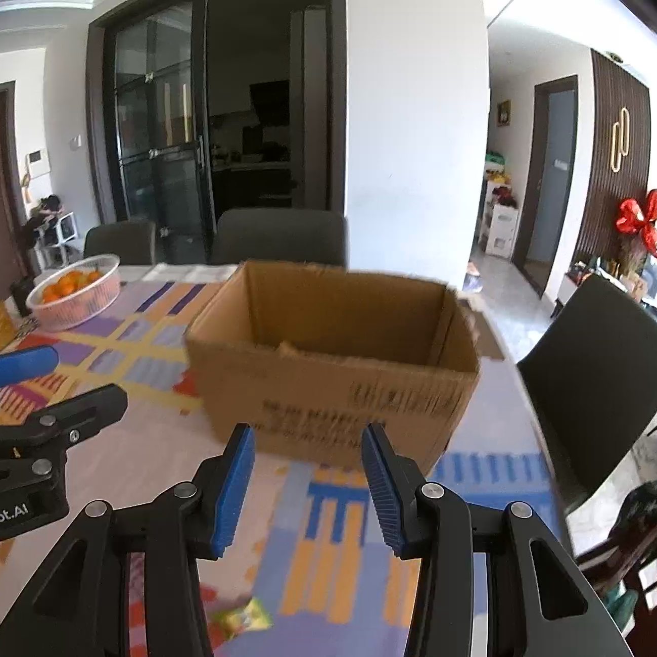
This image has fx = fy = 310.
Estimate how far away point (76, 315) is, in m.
0.526
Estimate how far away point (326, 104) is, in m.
1.103
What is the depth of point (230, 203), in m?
3.333
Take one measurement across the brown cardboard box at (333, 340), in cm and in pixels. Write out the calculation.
Actual size ≈ 20.2 cm
Opposite edges: (317, 461), (343, 270)
Apparent size = √((343 - 317)² + (461 - 270)²) = 193 px
